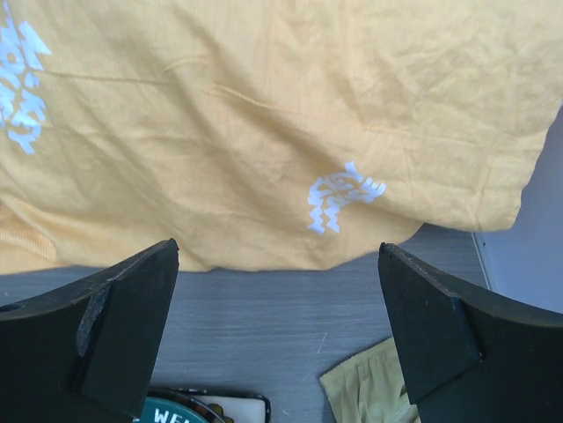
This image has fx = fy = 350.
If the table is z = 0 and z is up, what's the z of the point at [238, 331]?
0.0 cm
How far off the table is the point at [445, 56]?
23.8 cm
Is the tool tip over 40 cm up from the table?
No
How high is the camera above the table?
40.1 cm
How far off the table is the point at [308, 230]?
6.8 cm
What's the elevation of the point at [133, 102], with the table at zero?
17.5 cm
